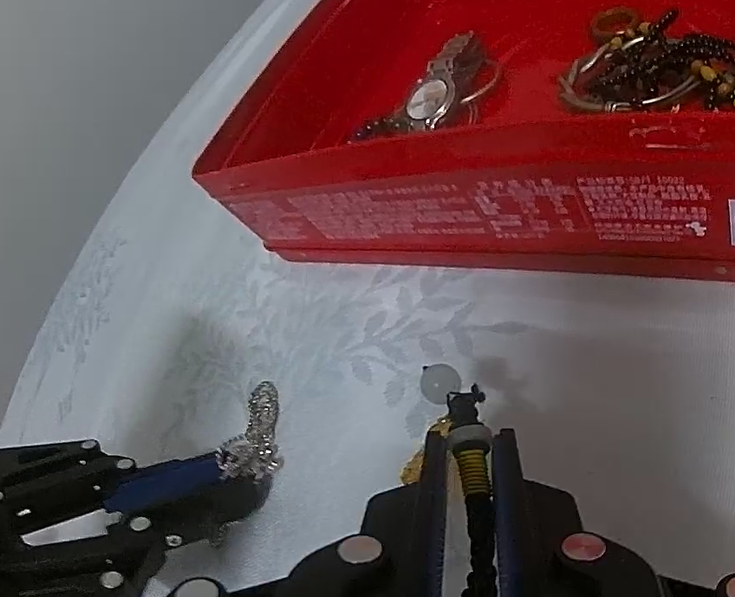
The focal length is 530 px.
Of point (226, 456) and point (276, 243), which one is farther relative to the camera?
point (276, 243)

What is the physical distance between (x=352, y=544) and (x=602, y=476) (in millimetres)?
87

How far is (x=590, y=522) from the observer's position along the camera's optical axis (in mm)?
127

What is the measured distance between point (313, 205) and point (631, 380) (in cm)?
13.4

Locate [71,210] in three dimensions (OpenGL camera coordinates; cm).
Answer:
(-68.3, 19.6, -106.9)

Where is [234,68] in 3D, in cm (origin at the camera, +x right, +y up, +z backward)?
(-15.5, 25.0, -53.9)

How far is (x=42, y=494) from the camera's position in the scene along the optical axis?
18.0 centimetres

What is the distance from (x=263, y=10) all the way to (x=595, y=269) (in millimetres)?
645

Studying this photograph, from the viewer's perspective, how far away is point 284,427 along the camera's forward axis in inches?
8.45

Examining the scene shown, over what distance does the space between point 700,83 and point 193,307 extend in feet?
0.941

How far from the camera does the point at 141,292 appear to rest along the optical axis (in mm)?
374

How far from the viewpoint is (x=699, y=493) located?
11.3cm

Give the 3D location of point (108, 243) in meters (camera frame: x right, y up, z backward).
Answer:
(-0.264, 0.056, -0.492)

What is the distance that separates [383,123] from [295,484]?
7.08 inches

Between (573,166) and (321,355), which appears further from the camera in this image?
(321,355)

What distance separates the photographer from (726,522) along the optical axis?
104 millimetres

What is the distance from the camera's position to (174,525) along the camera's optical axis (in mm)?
173

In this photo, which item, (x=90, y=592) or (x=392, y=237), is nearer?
(x=90, y=592)

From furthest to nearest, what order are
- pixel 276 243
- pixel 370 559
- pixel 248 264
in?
pixel 248 264 → pixel 276 243 → pixel 370 559

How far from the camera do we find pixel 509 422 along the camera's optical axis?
0.159m

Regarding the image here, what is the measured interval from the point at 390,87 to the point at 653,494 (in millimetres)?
273

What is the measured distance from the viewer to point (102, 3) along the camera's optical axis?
39.32 inches

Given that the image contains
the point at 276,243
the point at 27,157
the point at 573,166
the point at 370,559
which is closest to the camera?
the point at 370,559
